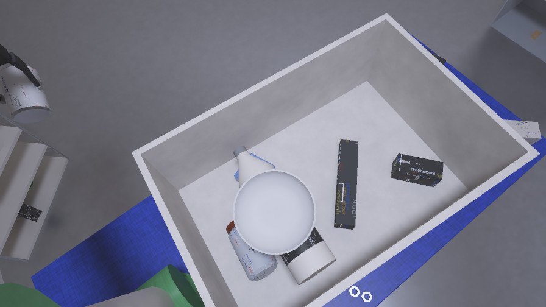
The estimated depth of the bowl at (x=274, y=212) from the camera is 646 millimeters.
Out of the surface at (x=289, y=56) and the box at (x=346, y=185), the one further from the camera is the surface at (x=289, y=56).
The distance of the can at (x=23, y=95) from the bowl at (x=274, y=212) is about 585 millimeters.
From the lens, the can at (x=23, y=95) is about 715 millimeters away.
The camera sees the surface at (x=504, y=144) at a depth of 616 millimeters.
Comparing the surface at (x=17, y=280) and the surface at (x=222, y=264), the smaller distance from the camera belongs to the surface at (x=222, y=264).
